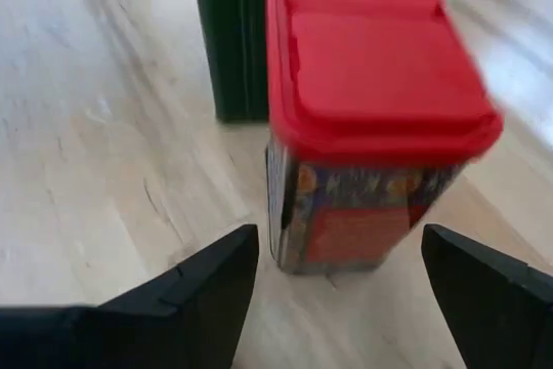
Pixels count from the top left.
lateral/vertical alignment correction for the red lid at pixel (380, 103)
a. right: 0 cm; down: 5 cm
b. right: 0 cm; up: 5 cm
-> b. right: 0 cm; up: 5 cm
